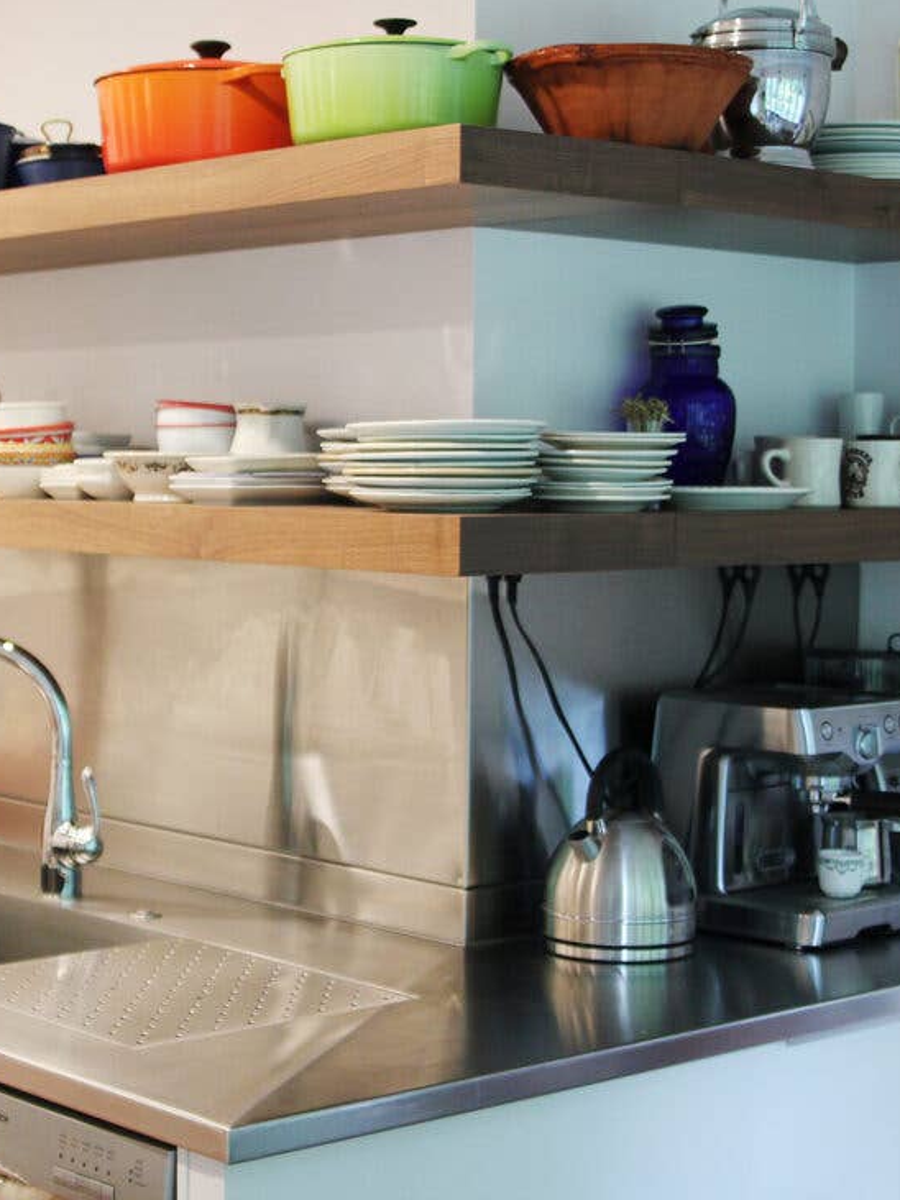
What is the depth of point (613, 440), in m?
2.16
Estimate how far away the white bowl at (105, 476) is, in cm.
253.7
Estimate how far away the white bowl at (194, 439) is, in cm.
246.1
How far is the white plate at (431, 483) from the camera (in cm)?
207.0
